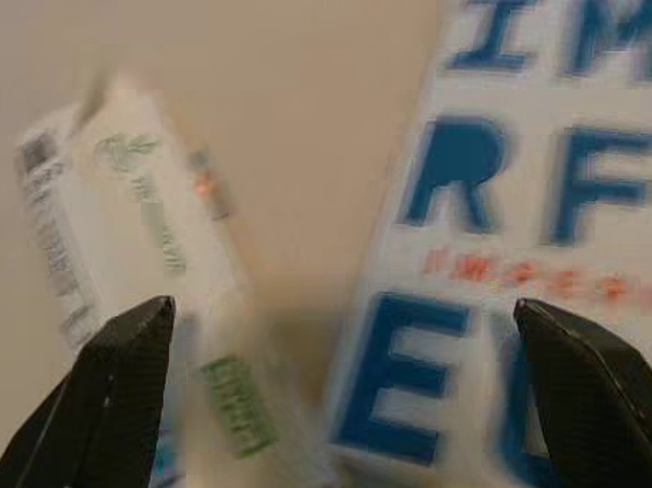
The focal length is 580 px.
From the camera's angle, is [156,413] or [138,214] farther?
[138,214]

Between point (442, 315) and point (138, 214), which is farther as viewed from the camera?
point (138, 214)

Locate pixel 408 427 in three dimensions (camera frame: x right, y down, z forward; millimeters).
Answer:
(17, 38, 119)

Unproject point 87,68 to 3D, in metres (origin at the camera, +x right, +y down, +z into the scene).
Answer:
(-0.080, -0.059, 0.189)

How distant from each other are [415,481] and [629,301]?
5.6 cm

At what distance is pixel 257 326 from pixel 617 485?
0.09m

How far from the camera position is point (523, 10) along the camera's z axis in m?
0.17

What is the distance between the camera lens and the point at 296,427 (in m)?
0.13

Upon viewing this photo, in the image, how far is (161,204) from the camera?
0.518 ft

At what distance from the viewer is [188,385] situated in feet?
0.45

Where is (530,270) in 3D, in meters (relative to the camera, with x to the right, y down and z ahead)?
(0.044, 0.006, 0.128)

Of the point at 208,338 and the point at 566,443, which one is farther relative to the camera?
the point at 208,338

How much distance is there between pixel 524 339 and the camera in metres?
0.11

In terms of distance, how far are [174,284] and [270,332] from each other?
0.092ft

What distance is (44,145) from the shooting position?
17.4 centimetres

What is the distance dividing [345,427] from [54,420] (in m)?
0.07

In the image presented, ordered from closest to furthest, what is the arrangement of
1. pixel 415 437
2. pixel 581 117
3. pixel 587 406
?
pixel 587 406 → pixel 415 437 → pixel 581 117

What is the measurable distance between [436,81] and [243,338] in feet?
0.29

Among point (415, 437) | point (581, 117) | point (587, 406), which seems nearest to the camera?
point (587, 406)

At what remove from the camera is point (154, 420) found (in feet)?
0.31

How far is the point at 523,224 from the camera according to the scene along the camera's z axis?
133mm

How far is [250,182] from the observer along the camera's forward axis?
164mm

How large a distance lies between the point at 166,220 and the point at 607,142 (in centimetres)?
11.1
